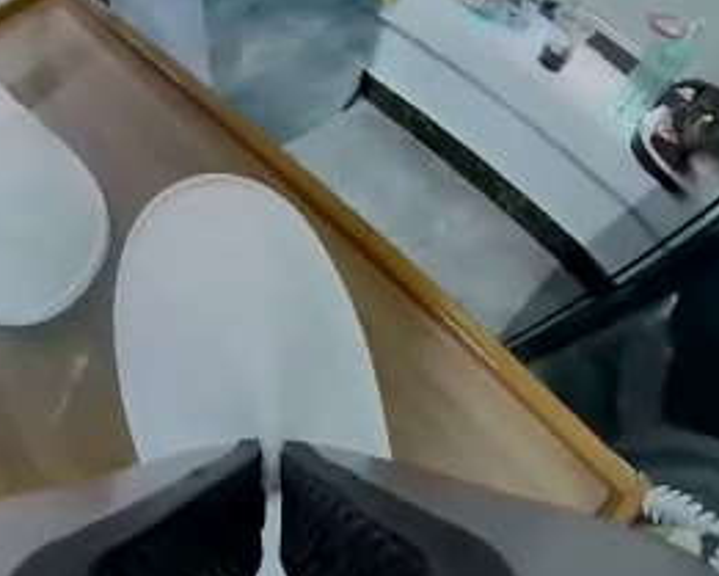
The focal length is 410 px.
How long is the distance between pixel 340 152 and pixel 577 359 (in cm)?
79.5

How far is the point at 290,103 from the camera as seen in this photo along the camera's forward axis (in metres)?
0.975

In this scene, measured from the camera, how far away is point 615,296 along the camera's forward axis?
567mm

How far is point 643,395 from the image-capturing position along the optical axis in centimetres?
71.2

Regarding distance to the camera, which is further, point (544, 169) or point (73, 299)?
point (544, 169)

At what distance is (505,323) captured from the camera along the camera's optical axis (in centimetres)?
104.1

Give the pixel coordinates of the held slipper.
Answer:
[224,318]

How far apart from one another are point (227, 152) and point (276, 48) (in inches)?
26.68

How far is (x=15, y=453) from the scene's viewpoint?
16.7 cm

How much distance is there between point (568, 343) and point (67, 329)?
0.700m

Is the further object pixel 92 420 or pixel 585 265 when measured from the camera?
pixel 585 265

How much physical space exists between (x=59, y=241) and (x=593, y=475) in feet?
1.100

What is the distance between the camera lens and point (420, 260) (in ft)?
3.500

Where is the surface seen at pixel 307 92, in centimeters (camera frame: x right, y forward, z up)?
(-12.2, 98.7, 50.0)

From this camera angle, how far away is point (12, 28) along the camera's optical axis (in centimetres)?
27.4

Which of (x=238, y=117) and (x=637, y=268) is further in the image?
(x=637, y=268)

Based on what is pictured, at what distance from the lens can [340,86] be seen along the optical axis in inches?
42.70

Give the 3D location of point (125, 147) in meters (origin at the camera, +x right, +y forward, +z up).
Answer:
(-0.159, 0.245, 0.096)
